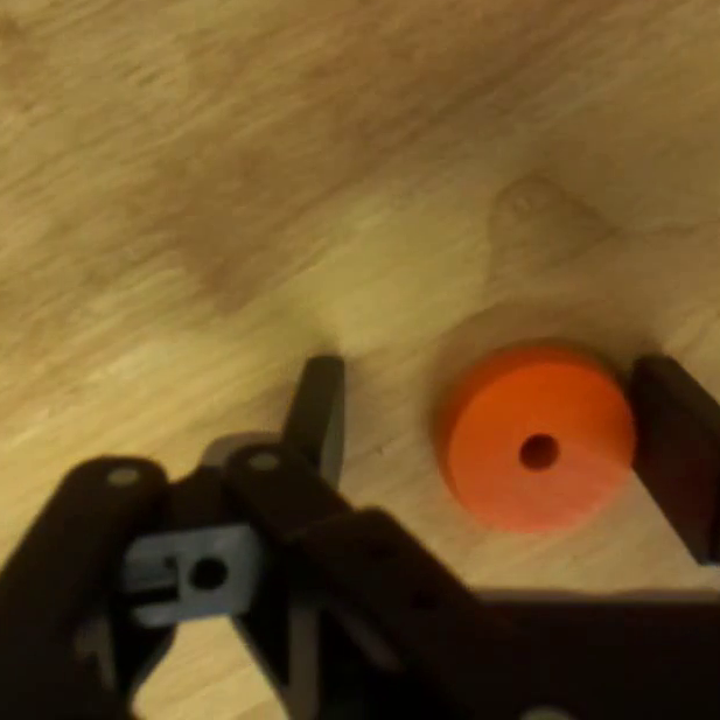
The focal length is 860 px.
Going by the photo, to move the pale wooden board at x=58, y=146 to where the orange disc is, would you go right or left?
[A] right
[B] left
A
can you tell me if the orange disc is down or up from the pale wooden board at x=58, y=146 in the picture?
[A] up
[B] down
B
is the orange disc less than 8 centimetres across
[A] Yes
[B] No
A
